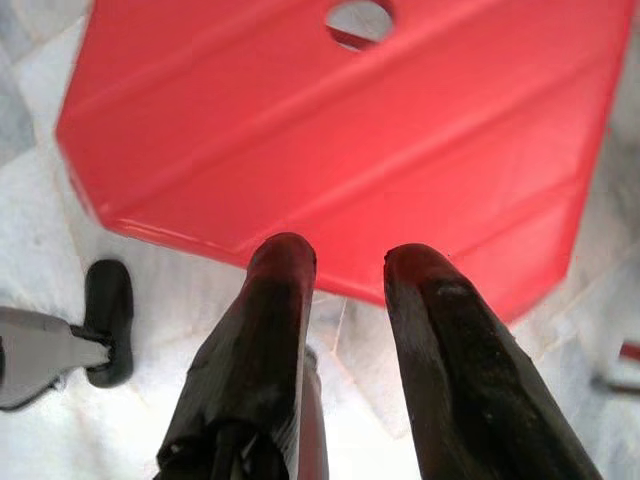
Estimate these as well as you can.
what depth is pixel x=567, y=262 at
In inches, please. Digits only.
7.7
How far is pixel x=567, y=185 to pixel x=65, y=417 in inches? Digits only.
29.2
Let me know the depth of pixel x=100, y=27. In inches, please. Digits only.
7.6
Is it pixel x=559, y=327 or pixel x=567, y=185 that's closer to the camera?
pixel x=567, y=185
Can you measure pixel x=567, y=262 to pixel x=100, y=27 in inches? Digits only.
10.0
